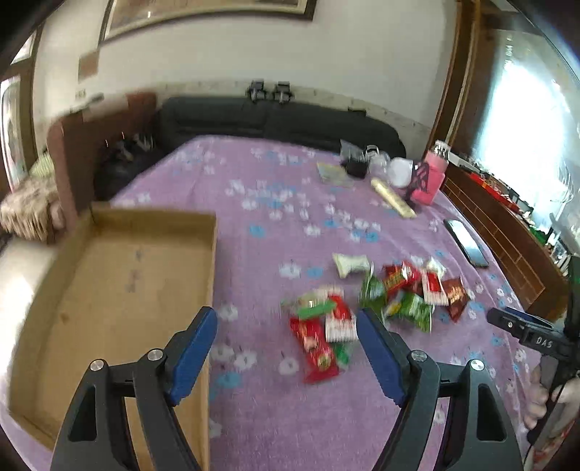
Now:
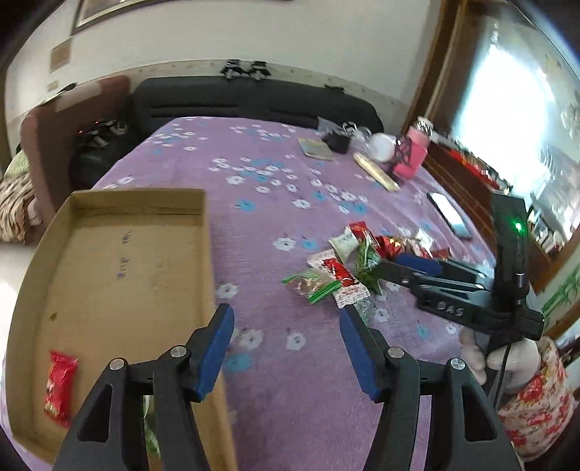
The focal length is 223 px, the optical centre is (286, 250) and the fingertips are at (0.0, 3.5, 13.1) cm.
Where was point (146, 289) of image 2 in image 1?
[153, 303]
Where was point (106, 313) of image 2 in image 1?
[113, 322]
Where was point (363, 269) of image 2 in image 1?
[365, 301]
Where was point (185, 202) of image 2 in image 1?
[197, 224]
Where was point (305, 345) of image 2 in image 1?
[297, 370]
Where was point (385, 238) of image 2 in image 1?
[396, 268]
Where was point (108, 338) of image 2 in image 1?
[113, 344]
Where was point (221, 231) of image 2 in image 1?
[229, 255]
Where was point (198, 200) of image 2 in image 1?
[210, 223]
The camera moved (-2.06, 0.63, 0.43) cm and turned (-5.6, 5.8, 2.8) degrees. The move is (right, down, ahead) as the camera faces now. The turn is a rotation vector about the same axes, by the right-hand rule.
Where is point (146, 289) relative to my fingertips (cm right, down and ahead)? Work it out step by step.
Match in image 1: (153, 303)
Lens distortion: too large to triangulate
Depth ≈ 17.9 cm
Right of the camera ≈ -13.2 cm
Down from the camera ≈ 3.7 cm
From the fingertips = (right, down, depth) - fingertips = (-13.2, 3.7, 17.9) - (0.0, 3.5, 13.1) = (-13.2, 0.2, 4.8) cm
Between the fingers? no
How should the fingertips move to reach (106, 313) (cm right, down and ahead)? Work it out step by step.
Match in image 1: (113, 322)
Lens distortion: too large to triangulate
Depth ≈ 14.8 cm
Right of the camera ≈ -16.4 cm
Down from the camera ≈ 5.8 cm
From the fingertips = (right, down, depth) - fingertips = (-16.4, 5.8, 14.8) - (0.0, 3.5, 13.1) = (-16.4, 2.3, 1.7) cm
Between the fingers? no
